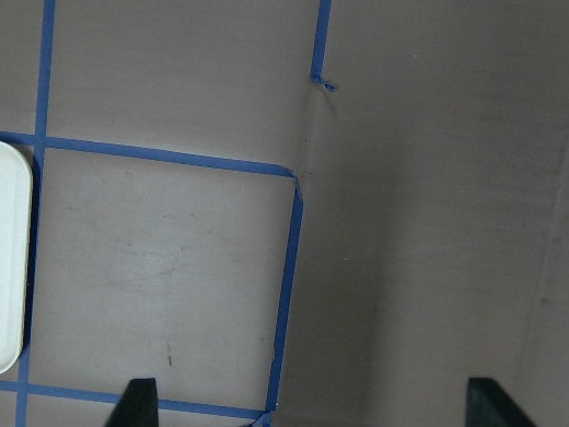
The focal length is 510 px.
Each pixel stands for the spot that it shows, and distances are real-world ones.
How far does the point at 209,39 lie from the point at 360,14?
13.5 centimetres

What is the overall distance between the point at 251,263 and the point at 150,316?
0.358 ft

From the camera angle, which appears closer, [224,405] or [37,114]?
[37,114]

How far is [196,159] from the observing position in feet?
1.51

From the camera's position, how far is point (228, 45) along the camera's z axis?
1.469ft

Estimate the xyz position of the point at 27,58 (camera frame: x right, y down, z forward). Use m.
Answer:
(-0.228, -0.138, 0.445)

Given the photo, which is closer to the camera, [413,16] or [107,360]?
[413,16]

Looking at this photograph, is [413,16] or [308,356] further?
[308,356]

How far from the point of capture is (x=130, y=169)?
462 millimetres

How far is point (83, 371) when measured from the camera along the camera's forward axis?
1.602 feet

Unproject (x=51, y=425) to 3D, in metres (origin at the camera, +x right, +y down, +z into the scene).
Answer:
(-0.227, 0.207, 0.495)

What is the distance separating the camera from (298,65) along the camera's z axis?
0.45 metres

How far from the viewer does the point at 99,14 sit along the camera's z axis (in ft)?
1.45

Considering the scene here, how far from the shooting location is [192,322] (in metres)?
0.48

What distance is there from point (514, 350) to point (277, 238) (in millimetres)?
255

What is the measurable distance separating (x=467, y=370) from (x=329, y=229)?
0.637 ft

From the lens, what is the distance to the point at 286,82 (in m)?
0.45

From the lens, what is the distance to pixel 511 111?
1.515 feet

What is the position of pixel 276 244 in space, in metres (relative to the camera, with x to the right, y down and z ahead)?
(-0.008, 0.029, 0.475)

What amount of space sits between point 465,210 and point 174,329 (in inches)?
11.63

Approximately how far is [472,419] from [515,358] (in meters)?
0.40
